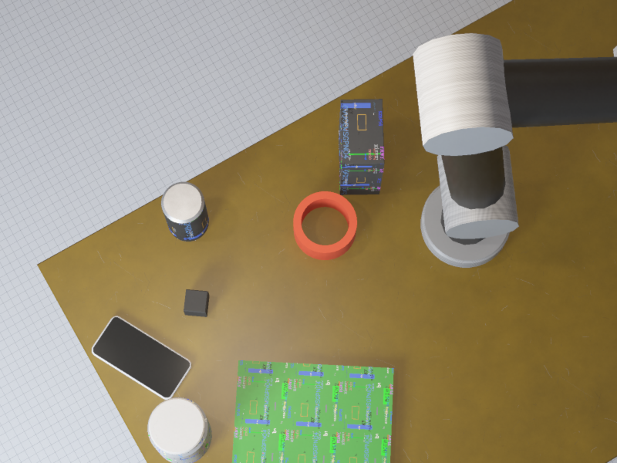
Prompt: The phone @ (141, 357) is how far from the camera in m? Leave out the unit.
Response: 2.39

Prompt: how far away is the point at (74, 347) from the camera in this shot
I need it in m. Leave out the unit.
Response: 3.09

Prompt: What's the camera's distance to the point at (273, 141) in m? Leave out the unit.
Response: 2.49

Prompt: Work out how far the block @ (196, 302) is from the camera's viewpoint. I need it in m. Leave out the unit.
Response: 2.39

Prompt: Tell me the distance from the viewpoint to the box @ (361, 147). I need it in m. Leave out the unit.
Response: 2.31

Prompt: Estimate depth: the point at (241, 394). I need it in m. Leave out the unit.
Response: 2.37

